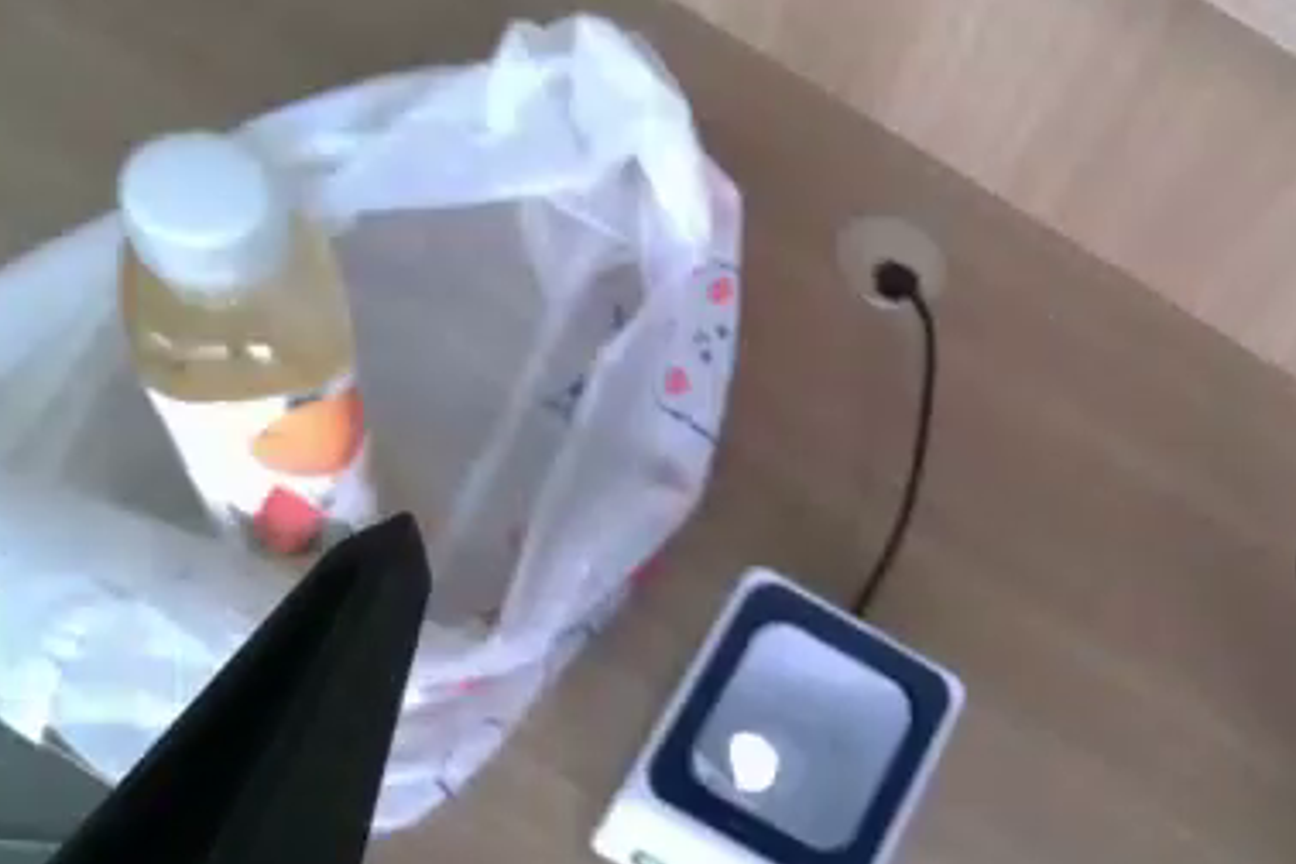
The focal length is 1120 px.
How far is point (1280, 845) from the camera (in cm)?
48.8
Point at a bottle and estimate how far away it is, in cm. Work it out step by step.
Pixel: (231, 276)
Opposite edges: (135, 370), (348, 316)
Size in the image = √((348 − 135)² + (370 − 316)²) = 220 px
Real size ≈ 6.4 cm
Depth = focal length × real size ÷ size in the image = 1120 × 6.4 ÷ 220 = 32.6 cm
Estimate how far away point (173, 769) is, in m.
0.08
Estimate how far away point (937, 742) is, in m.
0.40
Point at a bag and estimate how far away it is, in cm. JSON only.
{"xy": [519, 197], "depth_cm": 47.7}
